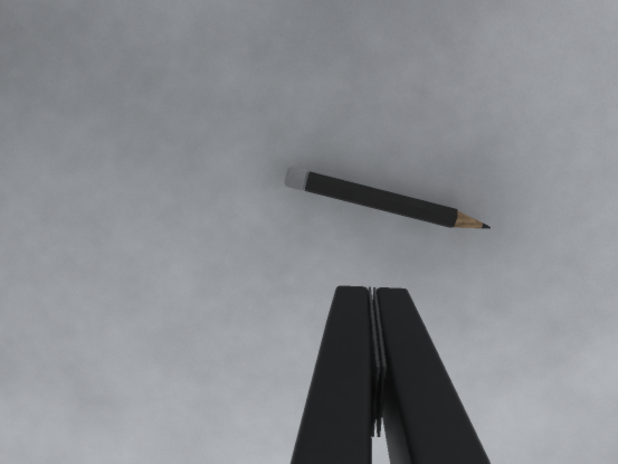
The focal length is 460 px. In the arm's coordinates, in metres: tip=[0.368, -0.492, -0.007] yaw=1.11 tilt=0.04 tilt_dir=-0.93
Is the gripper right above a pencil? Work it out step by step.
Pencil: pixel (379, 199)
Where the gripper would land: (364, 213)
Offset right in the image ≈ 0.005 m
Offset up in the image ≈ 0.009 m
Image right, in the arm's axes = (cos(yaw), sin(yaw)) = (cos(1.11), sin(1.11)) = (0.445, 0.896)
Image up, in the arm's axes = (-sin(yaw), cos(yaw)) = (-0.896, 0.445)
Move = offset right × image right + offset up × image up = 0.005 × (0.445, 0.896) + 0.009 × (-0.896, 0.445) = (-0.006, 0.008) m
Target = tip + move = (0.368, -0.492) + (-0.006, 0.008) = (0.362, -0.484) m
Distance to move = √((-0.006)² + 0.008²) = 0.010 m
Lined up (within 0.02 m)? 0.010 < 0.02, so yes
